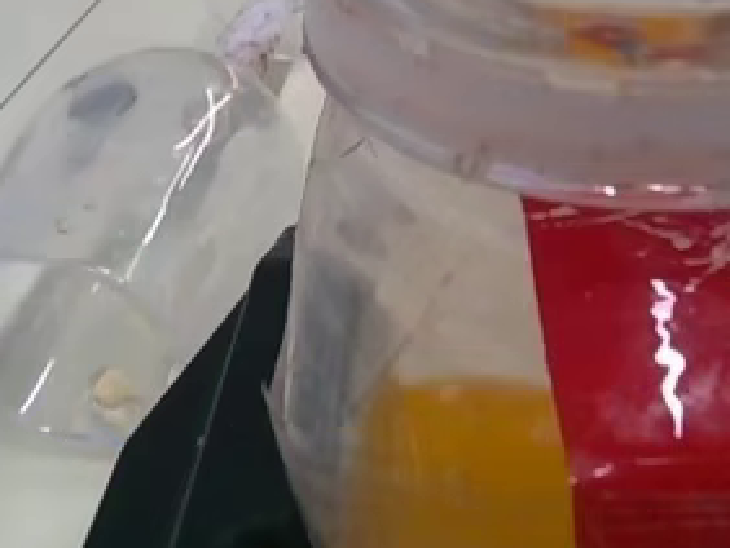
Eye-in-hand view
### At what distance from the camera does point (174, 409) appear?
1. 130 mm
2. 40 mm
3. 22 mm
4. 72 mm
4

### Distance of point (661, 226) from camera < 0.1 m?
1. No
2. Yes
2

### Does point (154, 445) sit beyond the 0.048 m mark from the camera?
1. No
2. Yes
2

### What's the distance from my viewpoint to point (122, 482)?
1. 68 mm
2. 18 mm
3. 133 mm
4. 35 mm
1

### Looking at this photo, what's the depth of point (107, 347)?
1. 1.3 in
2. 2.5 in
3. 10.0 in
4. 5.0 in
3

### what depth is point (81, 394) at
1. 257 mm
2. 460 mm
1

